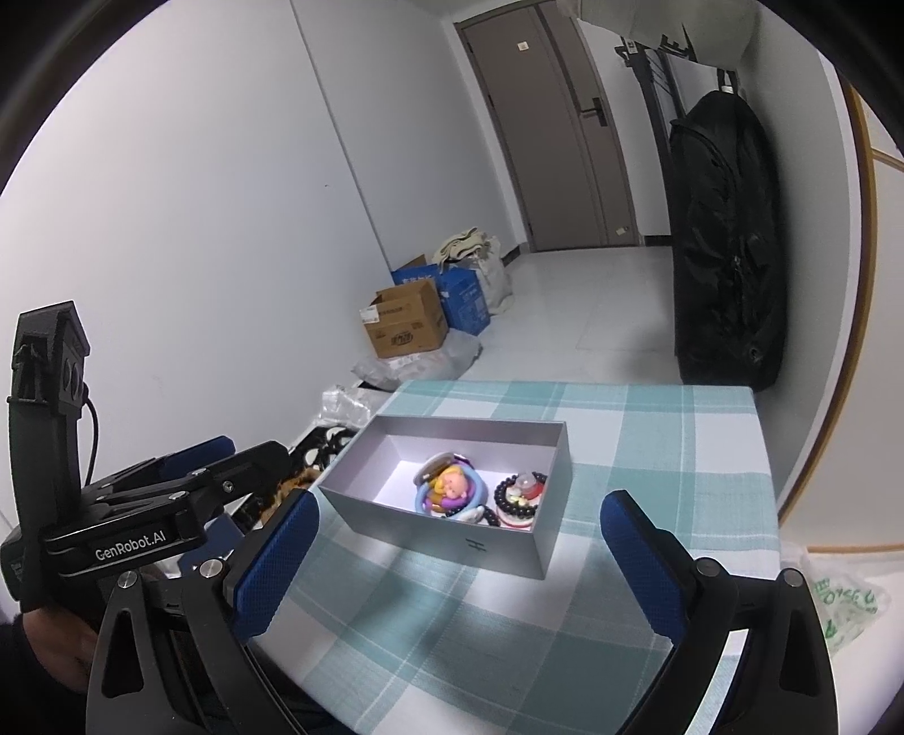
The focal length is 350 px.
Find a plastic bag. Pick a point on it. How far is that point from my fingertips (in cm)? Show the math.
Where the fingertips would meet: pixel (464, 488), depth: about 12.9 cm
Plastic bag: pixel (447, 363), depth: about 123.6 cm
Forward = object depth - fingertip depth = 123.6 - 12.9 = 110.7 cm
Right of the fingertips: about -5.2 cm
Down from the fingertips: about -13.7 cm
Total distance = sqrt(forward^2 + right^2 + down^2) = sqrt(110.7^2 + (-5.2)^2 + (-13.7)^2) = 111.7 cm
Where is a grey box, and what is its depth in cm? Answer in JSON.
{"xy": [368, 485], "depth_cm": 31.6}
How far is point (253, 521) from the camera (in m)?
0.92
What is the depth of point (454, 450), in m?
0.31
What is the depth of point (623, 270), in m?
1.76
